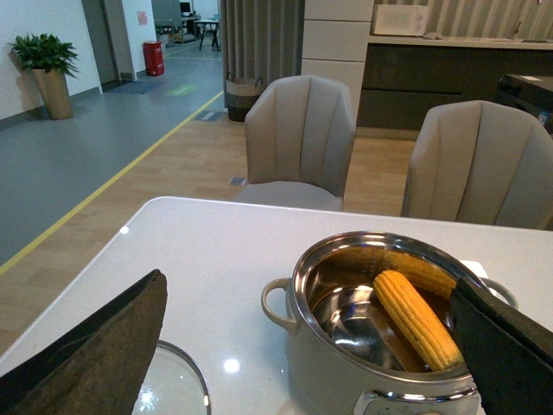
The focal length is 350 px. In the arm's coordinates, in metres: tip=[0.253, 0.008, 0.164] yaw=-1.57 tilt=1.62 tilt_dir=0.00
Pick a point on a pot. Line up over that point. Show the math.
Pot: pixel (333, 380)
Where the gripper would land: below the picture
Offset right in the picture ≈ 0.056 m
Offset up in the picture ≈ 0.152 m
Picture right, in the arm's axes = (cos(yaw), sin(yaw)) = (cos(-1.57), sin(-1.57)) = (0.001, -1.000)
Picture up, in the arm's axes = (-sin(yaw), cos(yaw)) = (1.000, 0.001)
Move = offset right · picture right + offset up · picture up = 0.056 · (0.001, -1.000) + 0.152 · (1.000, 0.001) = (0.152, -0.056) m
Goal = tip + move = (0.253, 0.008) + (0.152, -0.056) = (0.405, -0.048) m
Length of the move = √(0.152² + (-0.056)²) = 0.162 m
Already lined up (within 0.02 m)? 0.162 ≥ 0.02, so no
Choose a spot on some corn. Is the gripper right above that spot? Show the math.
Corn: pixel (415, 316)
Where the gripper would land: below the picture
Offset right in the picture ≈ 0.173 m
Offset up in the picture ≈ 0.244 m
Picture right, in the arm's axes = (cos(yaw), sin(yaw)) = (cos(-1.57), sin(-1.57)) = (0.001, -1.000)
Picture up, in the arm's axes = (-sin(yaw), cos(yaw)) = (1.000, 0.001)
Move = offset right · picture right + offset up · picture up = 0.173 · (0.001, -1.000) + 0.244 · (1.000, 0.001) = (0.244, -0.173) m
Goal = tip + move = (0.253, 0.008) + (0.244, -0.173) = (0.497, -0.165) m
Length of the move = √(0.244² + (-0.173)²) = 0.299 m
Lined up (within 0.02 m)? 0.299 ≥ 0.02, so no
